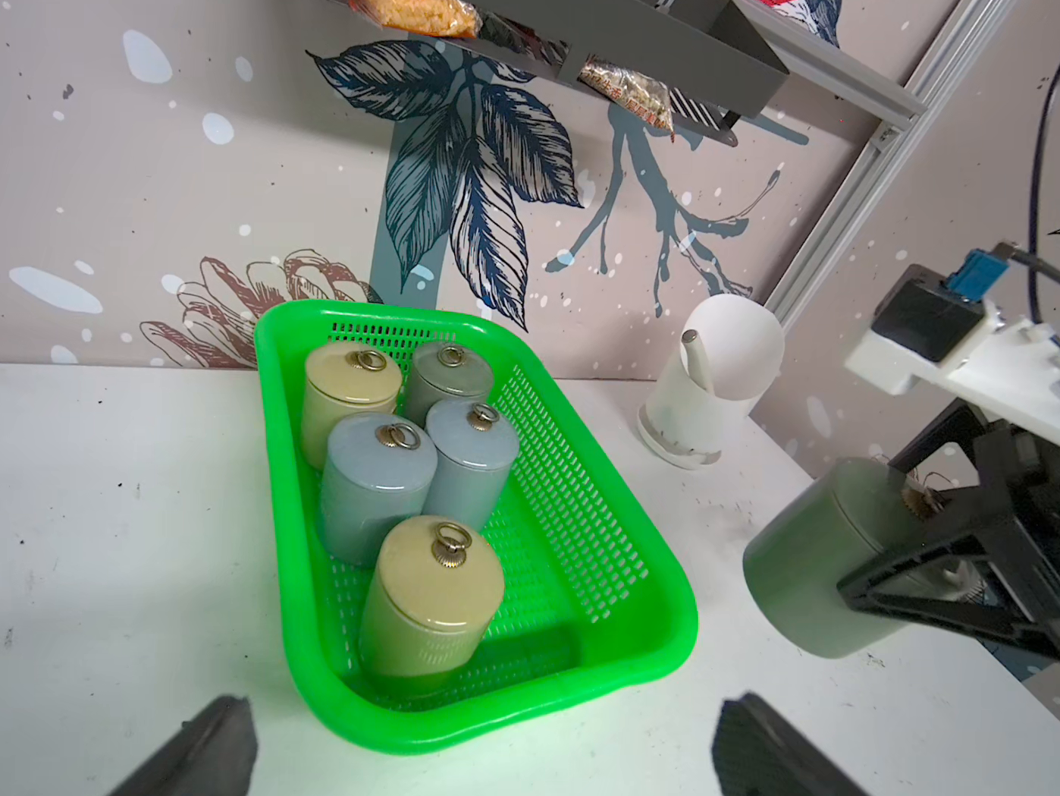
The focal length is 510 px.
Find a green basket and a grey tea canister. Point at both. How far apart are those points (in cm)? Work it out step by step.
Green basket: at (595, 626), depth: about 40.1 cm
Grey tea canister: at (383, 455), depth: about 35.9 cm
Gap in the image plane: about 20.3 cm
Depth gap = 40.1 - 35.9 = 4.2 cm
Total distance = sqrt(gap in the image plane^2 + depth gap^2) = sqrt(20.3^2 + 4.2^2) = 20.7 cm
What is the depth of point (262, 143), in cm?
45.9
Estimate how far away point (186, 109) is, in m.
0.423
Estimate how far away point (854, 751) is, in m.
0.418
